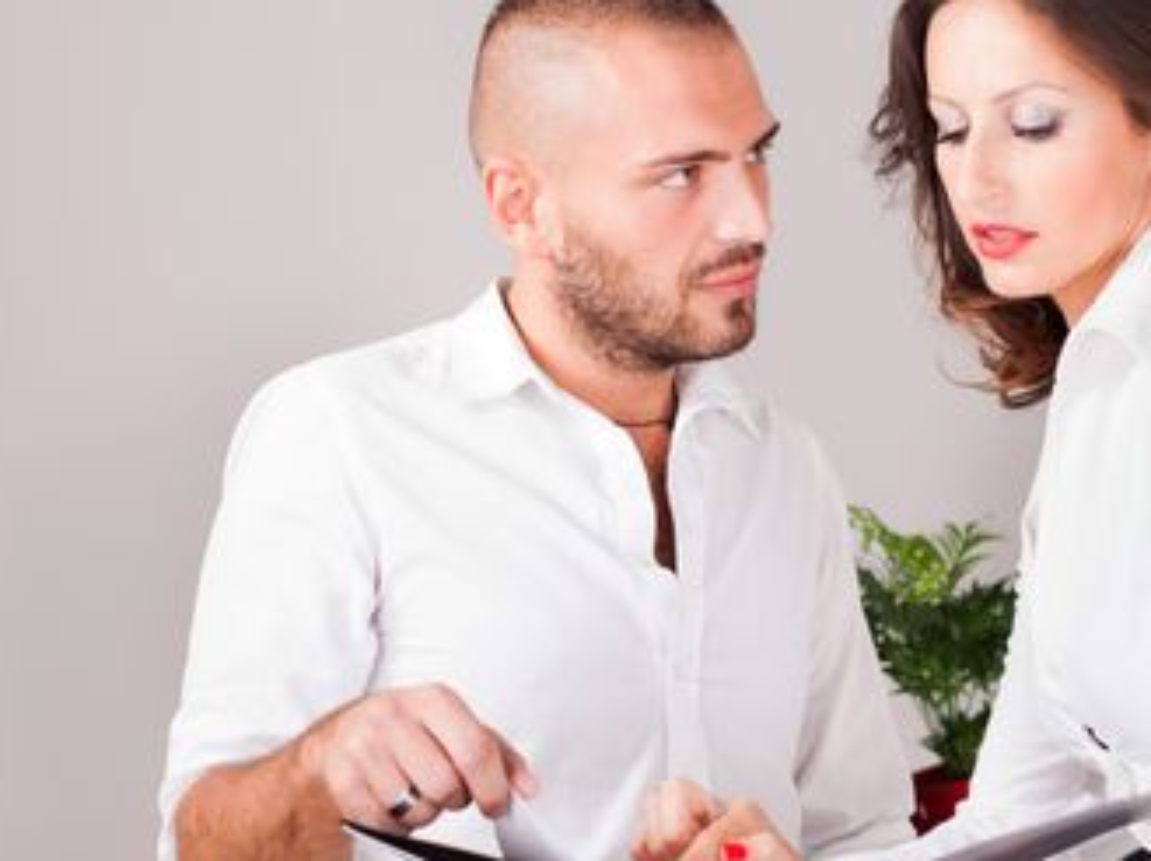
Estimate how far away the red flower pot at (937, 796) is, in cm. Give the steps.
Edges: (930, 766), (930, 830)
Physical span ≈ 8.5 cm
Apparent span = 830 - 766 = 64 px
Focal length ≈ 1890 px
Distance = focal length × physical span / apparent span = 1890 × 8.5 / 64 = 251.0 cm
